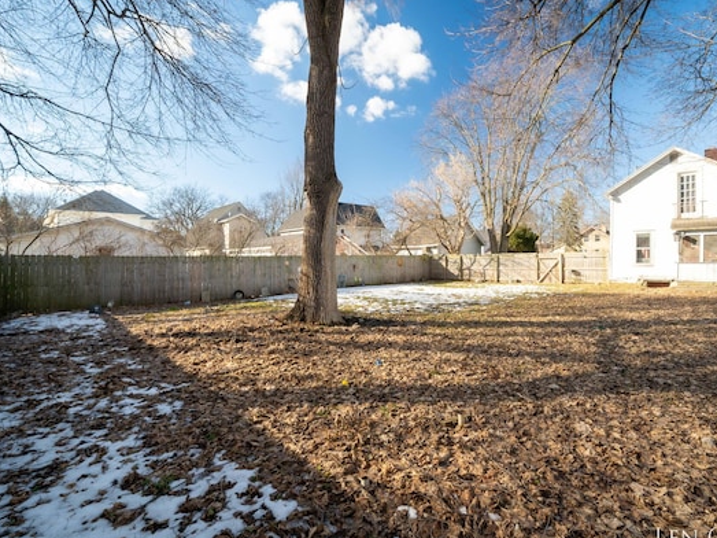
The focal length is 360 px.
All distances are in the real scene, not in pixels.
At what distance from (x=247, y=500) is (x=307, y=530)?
446 mm

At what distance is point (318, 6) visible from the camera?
646 centimetres

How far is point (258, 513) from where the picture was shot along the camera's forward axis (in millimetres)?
1965

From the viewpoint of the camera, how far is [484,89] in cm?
525

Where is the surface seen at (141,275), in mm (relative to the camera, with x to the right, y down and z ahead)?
(-6353, 167, 11237)

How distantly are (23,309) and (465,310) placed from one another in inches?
426

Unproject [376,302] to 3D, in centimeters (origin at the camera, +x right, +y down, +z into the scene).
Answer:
(58, 99, 1072)

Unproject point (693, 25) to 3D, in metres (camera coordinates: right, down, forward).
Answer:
(4.28, -3.11, 4.18)

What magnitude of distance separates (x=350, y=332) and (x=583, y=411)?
3871 millimetres

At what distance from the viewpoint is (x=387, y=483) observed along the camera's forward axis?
7.03ft

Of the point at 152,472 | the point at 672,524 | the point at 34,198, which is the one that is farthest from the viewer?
the point at 34,198

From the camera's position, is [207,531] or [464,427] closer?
[207,531]

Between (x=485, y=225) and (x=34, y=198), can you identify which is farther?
(x=485, y=225)

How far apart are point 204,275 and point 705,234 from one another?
19694 mm

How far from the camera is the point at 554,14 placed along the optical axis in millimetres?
4744

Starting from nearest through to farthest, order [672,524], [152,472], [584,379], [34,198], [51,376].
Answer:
[672,524] < [152,472] < [584,379] < [51,376] < [34,198]

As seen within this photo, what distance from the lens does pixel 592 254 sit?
55.5 feet

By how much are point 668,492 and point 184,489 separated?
2.74 metres

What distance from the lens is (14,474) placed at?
2484mm

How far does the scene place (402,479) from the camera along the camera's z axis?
2.17 metres

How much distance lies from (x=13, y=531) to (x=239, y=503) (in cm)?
106

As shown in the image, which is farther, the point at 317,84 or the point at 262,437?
the point at 317,84

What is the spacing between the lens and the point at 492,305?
9589mm
